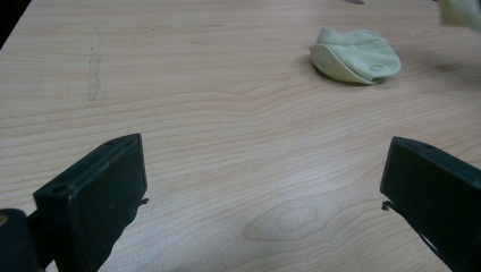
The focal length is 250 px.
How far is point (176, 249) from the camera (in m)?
0.12
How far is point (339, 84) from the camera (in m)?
0.25
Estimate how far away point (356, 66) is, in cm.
26.3
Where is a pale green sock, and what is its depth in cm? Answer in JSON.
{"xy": [353, 54], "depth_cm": 27.5}
